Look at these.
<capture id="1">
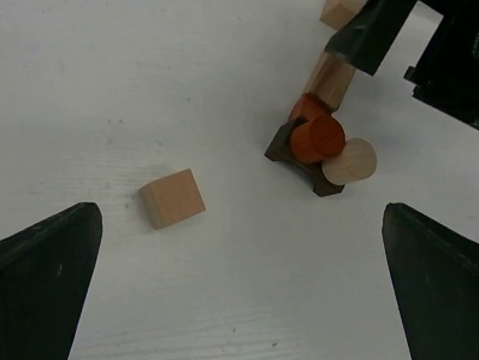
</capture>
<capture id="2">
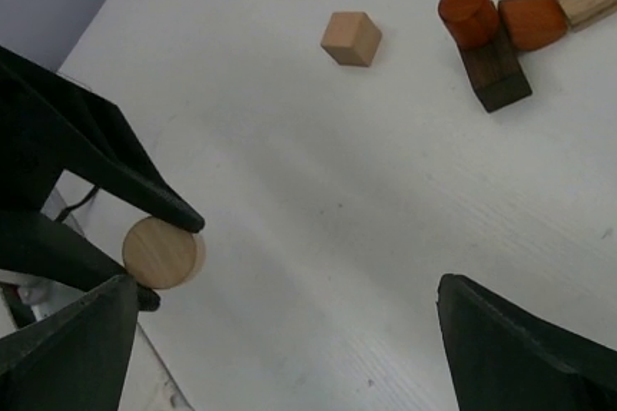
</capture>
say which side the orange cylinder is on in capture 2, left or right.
Right
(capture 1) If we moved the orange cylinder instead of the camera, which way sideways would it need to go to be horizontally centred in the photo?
Left
